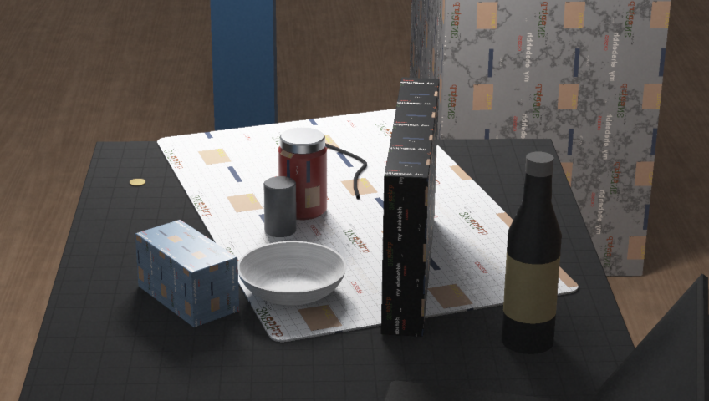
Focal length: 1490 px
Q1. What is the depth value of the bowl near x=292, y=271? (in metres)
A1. About 1.84 meters.

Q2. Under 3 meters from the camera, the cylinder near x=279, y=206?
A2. Yes.

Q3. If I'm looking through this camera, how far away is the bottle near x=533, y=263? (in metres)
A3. About 1.64 meters.

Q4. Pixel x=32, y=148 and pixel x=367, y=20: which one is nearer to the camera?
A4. Pixel x=32, y=148.

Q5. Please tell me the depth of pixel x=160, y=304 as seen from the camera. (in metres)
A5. About 1.78 meters.

